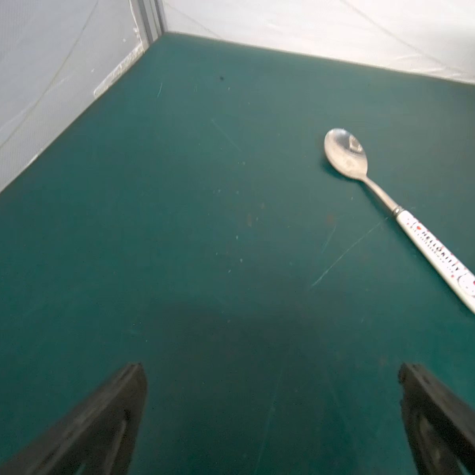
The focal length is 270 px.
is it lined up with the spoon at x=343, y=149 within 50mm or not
No

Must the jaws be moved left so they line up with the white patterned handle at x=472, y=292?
No

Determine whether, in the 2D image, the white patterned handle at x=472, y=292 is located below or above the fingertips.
Above

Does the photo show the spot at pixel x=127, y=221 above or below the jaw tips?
Above

